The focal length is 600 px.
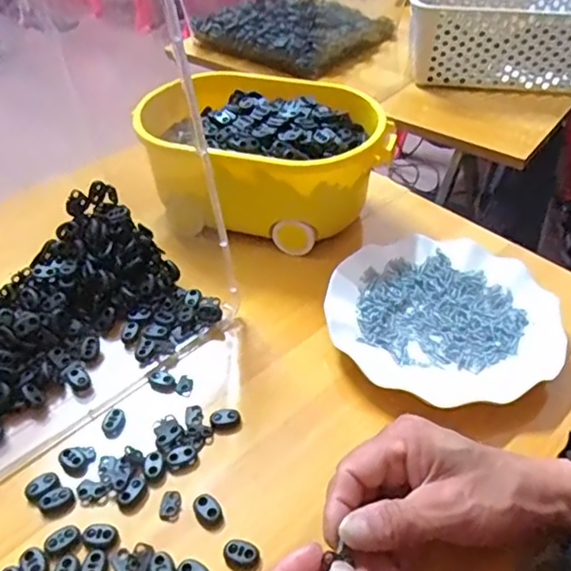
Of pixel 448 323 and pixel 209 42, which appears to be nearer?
pixel 448 323

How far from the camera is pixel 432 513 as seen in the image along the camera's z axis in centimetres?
31.4

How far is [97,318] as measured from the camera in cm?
49.9

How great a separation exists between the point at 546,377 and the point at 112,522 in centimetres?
31.6

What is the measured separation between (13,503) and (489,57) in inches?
30.60

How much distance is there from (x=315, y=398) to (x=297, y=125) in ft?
0.849

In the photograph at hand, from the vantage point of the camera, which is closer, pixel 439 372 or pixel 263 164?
pixel 439 372

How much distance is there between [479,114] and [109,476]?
2.139 feet

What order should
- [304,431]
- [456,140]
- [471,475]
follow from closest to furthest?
[471,475] < [304,431] < [456,140]

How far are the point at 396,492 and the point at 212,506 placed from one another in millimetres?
121

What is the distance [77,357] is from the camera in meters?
0.478

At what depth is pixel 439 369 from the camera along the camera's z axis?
464 millimetres

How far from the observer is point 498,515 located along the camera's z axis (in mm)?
313

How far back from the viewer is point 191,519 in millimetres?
382

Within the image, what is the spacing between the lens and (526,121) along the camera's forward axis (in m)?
0.795

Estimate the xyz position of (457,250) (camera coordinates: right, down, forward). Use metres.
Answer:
(0.156, -0.032, 0.547)

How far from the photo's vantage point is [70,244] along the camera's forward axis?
0.520 metres

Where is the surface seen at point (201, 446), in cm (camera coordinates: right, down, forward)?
(-5.9, 11.3, 42.2)

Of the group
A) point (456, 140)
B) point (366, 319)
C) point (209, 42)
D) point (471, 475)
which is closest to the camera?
point (471, 475)

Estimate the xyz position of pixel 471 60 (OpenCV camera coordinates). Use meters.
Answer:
(0.258, -0.311, 0.831)

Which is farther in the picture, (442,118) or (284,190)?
(442,118)

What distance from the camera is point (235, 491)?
0.396 meters

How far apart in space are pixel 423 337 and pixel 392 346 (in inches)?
1.13
